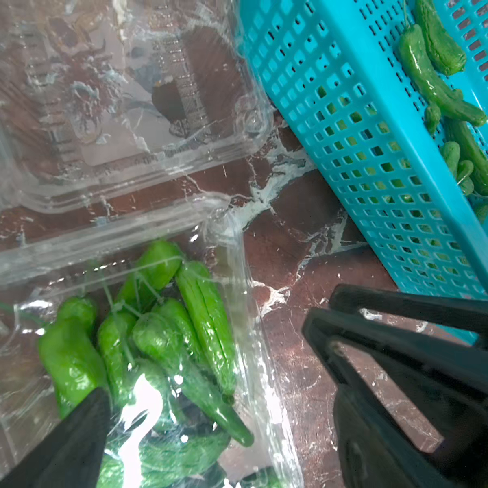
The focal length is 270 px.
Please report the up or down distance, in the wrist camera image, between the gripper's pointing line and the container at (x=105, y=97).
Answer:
8.7 cm up
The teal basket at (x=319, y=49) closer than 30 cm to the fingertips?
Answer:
Yes
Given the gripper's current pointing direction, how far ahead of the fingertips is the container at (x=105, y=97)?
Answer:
14.0 cm
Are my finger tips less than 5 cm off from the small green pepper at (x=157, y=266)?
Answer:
No
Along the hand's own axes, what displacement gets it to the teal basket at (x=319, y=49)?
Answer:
5.1 cm right, 10.7 cm up and 10.3 cm forward
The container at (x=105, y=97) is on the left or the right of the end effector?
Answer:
Left
